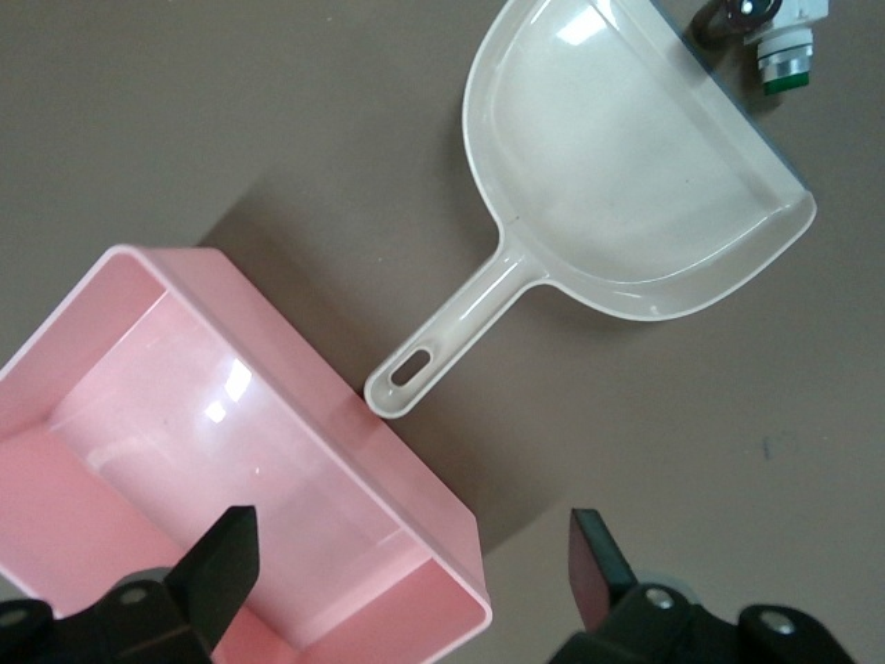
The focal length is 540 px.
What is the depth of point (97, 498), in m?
0.434
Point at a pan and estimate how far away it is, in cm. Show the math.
Position in the image: (634, 192)
Endpoints: (493, 25), (592, 306)
Size in pixels = sqrt((592 - 493)^2 + (306 - 25)^2) = 298 px
True size: about 19.0 cm
Distance = focal length * true size / size in pixels = 540 * 19.0 / 298 = 34.4 cm
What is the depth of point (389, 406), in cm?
32.1
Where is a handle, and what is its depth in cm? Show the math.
Position in the image: (422, 360)
Endpoints: (373, 409), (529, 255)
Size in pixels = sqrt((529 - 373)^2 + (409 - 255)^2) = 219 px
True size: about 13.4 cm
Distance = focal length * true size / size in pixels = 540 * 13.4 / 219 = 33.0 cm
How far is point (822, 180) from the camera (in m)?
0.358
